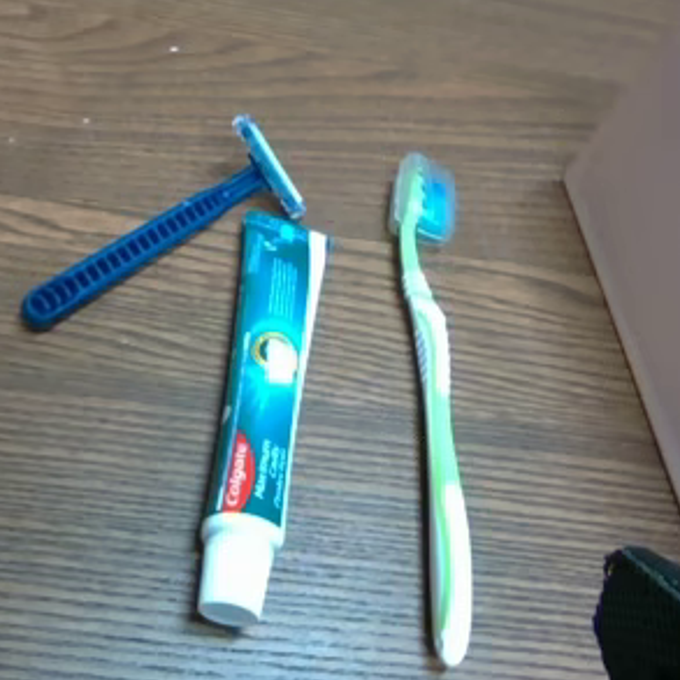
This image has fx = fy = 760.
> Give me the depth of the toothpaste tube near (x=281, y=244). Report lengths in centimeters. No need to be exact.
27
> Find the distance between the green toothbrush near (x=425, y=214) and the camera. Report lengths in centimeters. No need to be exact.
30
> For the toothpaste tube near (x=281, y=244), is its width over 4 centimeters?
No
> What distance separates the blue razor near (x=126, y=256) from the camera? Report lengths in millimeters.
258
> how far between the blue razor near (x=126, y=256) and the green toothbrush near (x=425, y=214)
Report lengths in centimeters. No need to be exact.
12
